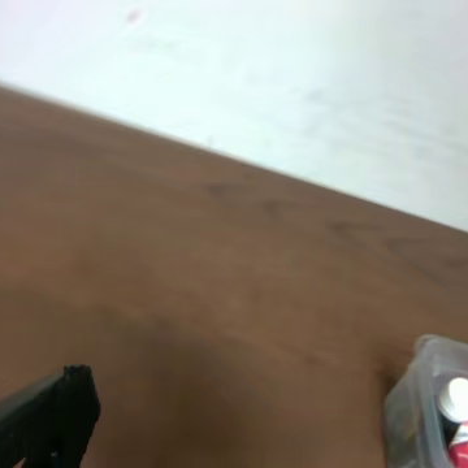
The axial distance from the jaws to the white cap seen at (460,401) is 17.2 cm.
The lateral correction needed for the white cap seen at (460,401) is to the right.
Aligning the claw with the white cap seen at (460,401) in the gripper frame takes 13.9 cm to the right and 19.4 cm down.
